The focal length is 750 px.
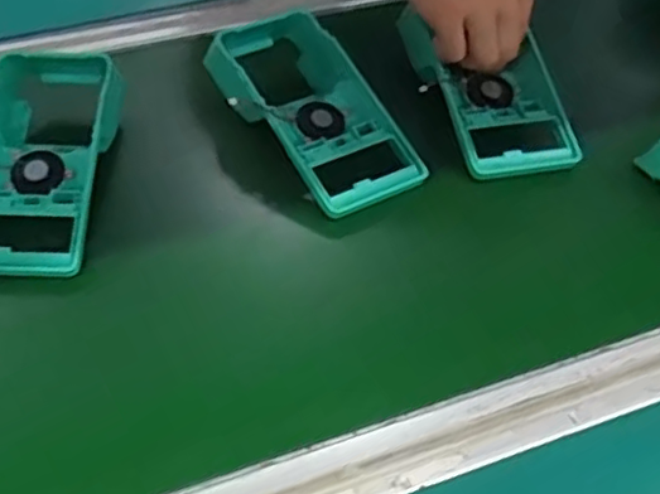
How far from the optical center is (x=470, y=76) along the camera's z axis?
58.4cm

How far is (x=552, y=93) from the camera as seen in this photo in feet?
1.867

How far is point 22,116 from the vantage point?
21.21 inches

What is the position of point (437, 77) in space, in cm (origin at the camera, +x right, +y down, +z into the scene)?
(7.8, -12.4, 56.8)

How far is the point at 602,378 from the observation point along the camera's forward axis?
409mm

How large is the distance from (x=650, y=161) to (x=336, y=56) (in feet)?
0.766

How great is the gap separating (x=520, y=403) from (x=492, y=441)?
0.091ft

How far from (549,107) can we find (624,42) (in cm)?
20.1

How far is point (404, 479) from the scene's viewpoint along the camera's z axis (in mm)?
362

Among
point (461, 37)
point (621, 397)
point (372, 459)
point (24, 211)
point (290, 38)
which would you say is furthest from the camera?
point (290, 38)

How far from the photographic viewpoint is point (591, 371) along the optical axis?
41.5 centimetres

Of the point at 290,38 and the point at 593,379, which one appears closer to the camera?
the point at 593,379

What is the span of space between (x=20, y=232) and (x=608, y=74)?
50.2 cm

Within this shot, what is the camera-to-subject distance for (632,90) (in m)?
0.658

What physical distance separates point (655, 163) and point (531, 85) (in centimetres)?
10.6

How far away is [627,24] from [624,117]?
14.8 cm

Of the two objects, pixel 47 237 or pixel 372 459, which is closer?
pixel 372 459

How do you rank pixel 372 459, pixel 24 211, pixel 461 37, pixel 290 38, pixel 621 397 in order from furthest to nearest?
pixel 290 38, pixel 461 37, pixel 24 211, pixel 621 397, pixel 372 459

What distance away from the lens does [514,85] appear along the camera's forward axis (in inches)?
23.06

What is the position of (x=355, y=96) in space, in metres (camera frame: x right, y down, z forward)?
(0.018, -0.109, 0.558)

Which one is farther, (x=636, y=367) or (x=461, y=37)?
(x=461, y=37)

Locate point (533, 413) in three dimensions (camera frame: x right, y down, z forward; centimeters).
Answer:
(10.5, 8.7, 39.2)

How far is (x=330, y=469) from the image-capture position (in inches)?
13.98
